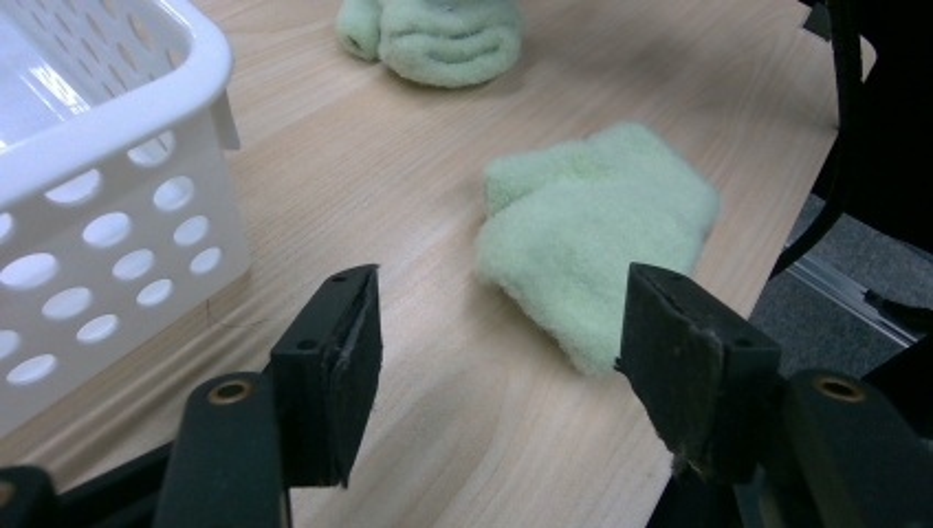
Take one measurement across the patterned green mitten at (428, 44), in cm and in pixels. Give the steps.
Actual size ≈ 8.3 cm
Edge pixels: (342, 44), (520, 44)
Size in the image = 520 - 342 = 178 px
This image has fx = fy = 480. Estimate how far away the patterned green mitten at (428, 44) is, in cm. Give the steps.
Depth = focal length × actual size / size in the image = 480 × 8.3 / 178 = 22.4 cm
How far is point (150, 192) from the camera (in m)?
0.101
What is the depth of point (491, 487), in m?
0.138
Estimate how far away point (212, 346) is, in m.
0.143
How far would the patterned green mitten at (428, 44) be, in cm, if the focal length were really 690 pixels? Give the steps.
Depth = focal length × actual size / size in the image = 690 × 8.3 / 178 = 32.2 cm
